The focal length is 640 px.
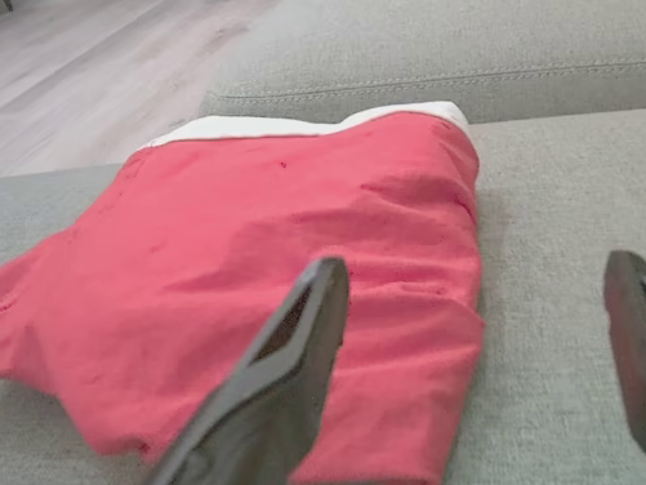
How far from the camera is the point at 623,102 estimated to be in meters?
0.490

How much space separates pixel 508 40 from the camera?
1.745 feet

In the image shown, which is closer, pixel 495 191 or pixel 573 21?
pixel 495 191

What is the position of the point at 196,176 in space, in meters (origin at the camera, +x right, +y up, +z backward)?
(-0.049, 0.027, -0.272)

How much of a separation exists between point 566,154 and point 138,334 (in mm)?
212

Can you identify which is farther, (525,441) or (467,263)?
(467,263)

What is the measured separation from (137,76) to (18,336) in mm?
1742

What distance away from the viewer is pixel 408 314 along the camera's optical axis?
18.2 cm

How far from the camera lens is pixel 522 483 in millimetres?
158

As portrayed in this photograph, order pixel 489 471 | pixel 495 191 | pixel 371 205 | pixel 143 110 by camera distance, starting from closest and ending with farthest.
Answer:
1. pixel 489 471
2. pixel 371 205
3. pixel 495 191
4. pixel 143 110

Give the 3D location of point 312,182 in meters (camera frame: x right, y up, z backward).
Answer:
(-0.003, 0.021, -0.231)

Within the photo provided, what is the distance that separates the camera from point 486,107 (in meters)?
0.523

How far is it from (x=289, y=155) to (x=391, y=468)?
0.137 m

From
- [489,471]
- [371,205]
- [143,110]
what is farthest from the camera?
[143,110]

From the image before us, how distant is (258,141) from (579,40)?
35.7 centimetres

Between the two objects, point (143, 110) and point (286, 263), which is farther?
point (143, 110)

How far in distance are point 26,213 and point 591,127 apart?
0.302m

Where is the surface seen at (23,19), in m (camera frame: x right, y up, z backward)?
(-1.141, 0.869, -2.736)

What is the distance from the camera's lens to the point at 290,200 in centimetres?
22.4

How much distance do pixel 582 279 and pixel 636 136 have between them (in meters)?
0.134

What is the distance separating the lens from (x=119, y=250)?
0.761ft

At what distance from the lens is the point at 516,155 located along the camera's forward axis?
0.305m

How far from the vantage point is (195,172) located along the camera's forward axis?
0.275 metres
